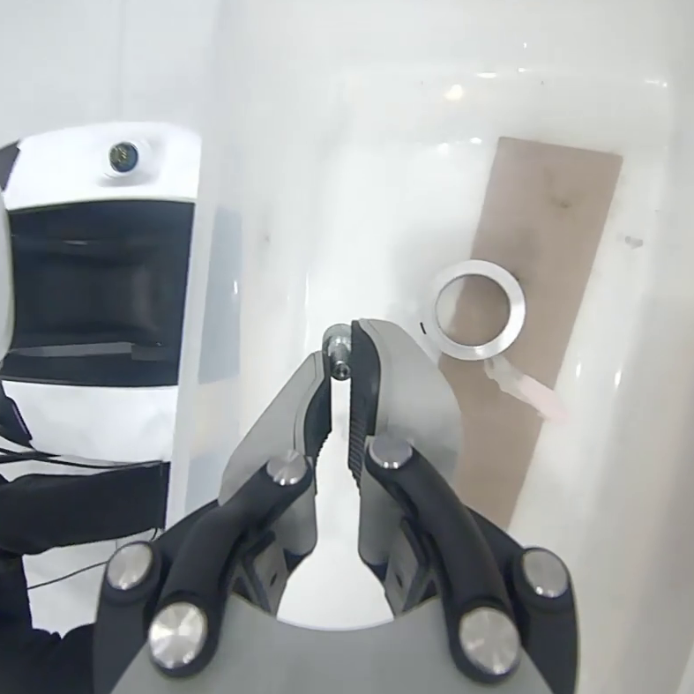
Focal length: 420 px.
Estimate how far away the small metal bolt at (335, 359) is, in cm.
12.8
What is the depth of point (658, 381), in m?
0.204
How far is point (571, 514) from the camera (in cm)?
22.0
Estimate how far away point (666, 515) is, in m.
0.204
